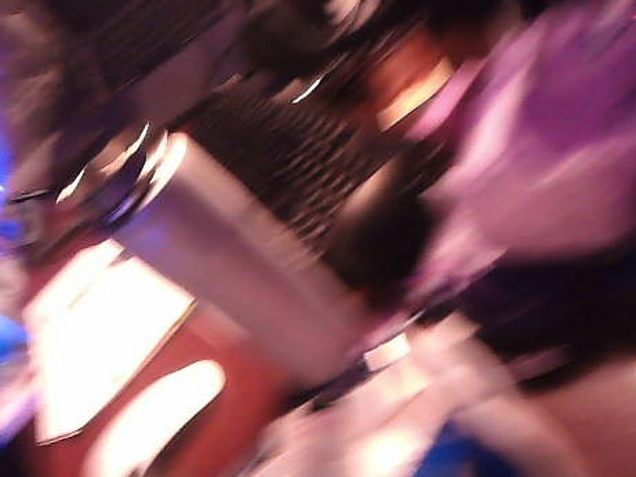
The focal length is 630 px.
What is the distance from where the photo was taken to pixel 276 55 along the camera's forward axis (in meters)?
0.69

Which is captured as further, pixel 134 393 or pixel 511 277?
pixel 134 393

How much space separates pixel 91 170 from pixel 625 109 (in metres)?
0.28

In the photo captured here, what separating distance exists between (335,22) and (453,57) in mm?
172

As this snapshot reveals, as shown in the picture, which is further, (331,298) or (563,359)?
(331,298)

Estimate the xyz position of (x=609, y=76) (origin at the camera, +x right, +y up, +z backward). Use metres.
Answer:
(0.151, 0.084, -0.316)

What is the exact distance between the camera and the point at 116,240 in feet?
1.12

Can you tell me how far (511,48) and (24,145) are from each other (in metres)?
1.18

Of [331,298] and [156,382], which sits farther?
[156,382]

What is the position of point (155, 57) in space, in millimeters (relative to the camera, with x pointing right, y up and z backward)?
(-242, 271, -952)

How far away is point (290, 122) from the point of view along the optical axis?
0.64 meters

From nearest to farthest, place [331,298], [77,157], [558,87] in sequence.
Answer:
1. [558,87]
2. [331,298]
3. [77,157]

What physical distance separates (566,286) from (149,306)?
0.43 metres

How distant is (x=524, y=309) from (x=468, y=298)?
0.129 ft

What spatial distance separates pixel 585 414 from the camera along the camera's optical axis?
301 mm

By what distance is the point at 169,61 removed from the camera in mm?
935

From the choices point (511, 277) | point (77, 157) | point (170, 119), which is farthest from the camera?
point (77, 157)

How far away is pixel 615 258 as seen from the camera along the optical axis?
0.32m

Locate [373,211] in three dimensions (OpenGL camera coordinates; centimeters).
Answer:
(3.8, 1.9, -43.4)

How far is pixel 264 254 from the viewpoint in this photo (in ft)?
1.23

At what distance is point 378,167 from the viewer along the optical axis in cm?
45.6

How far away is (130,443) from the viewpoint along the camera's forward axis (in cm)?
50.8

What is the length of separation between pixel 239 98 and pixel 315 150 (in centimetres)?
24.6
